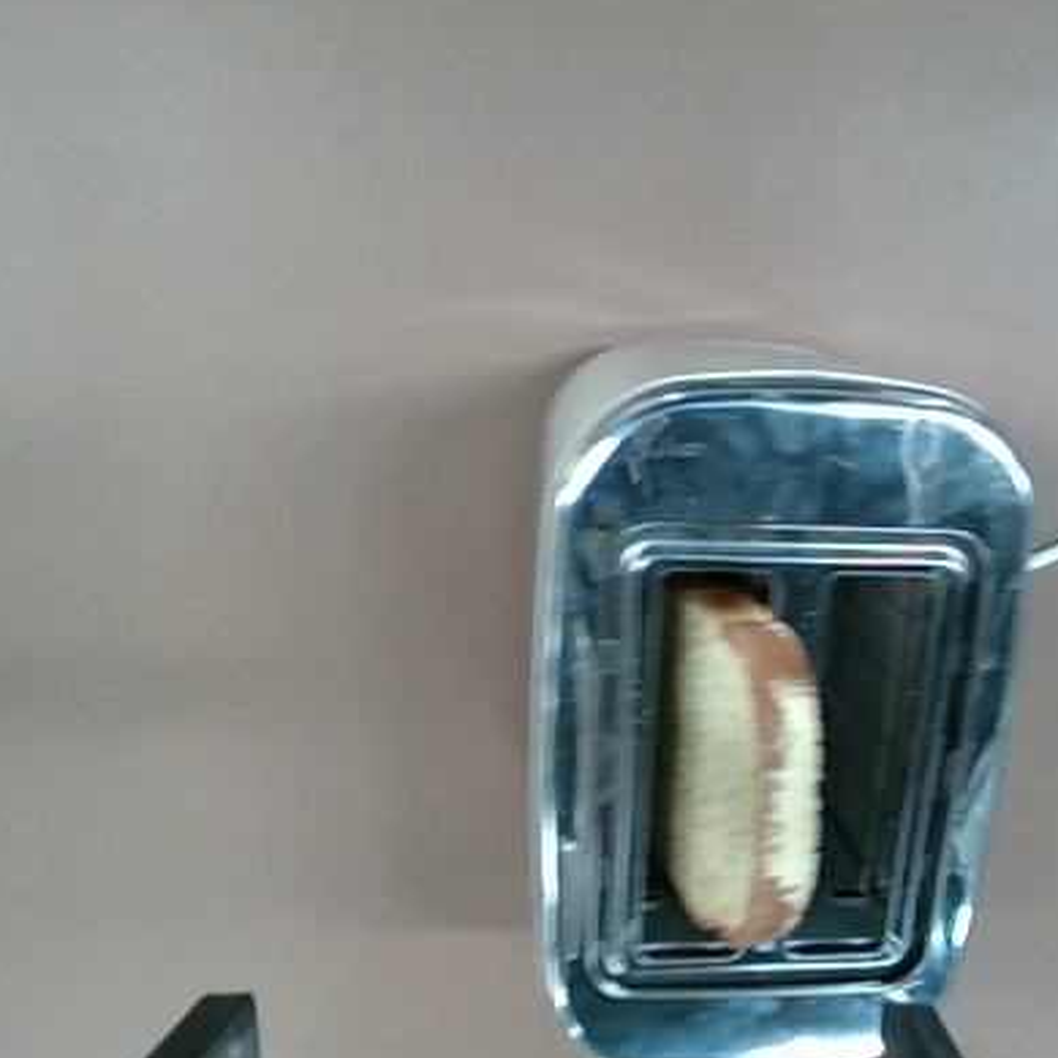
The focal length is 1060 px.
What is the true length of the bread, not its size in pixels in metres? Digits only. 0.110
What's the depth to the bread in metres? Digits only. 0.305
